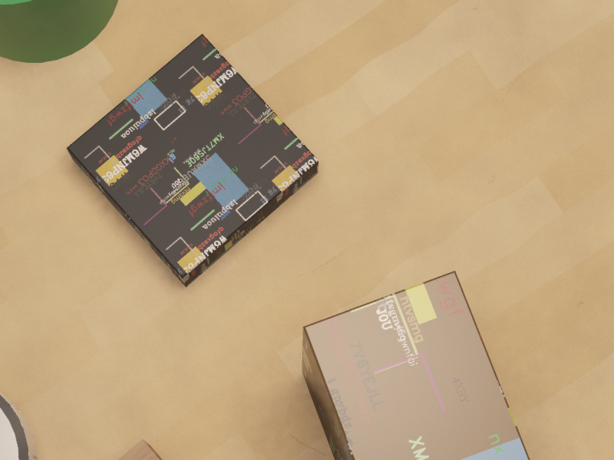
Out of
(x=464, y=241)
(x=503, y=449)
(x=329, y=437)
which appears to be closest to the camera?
(x=503, y=449)

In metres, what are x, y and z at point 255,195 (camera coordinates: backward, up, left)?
(-0.808, 0.016, 0.024)

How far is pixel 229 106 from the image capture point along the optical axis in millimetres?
817

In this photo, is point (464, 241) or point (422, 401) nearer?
point (422, 401)

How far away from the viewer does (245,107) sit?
0.817 m

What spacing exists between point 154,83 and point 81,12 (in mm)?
48

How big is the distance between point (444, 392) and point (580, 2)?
0.280 m

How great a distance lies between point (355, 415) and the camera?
0.656 meters

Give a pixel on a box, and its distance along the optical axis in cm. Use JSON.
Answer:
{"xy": [193, 159], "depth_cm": 81.1}

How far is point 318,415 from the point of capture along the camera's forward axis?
80.9cm

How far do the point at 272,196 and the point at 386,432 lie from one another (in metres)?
0.185

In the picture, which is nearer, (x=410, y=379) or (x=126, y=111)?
(x=410, y=379)

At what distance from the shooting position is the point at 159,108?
2.678ft

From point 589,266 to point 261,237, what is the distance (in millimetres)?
160

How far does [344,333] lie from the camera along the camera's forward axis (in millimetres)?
663

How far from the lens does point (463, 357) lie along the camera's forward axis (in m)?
0.661

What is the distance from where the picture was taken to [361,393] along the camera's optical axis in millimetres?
658

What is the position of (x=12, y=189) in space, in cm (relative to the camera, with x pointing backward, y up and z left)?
(-83.7, 2.0, 14.5)
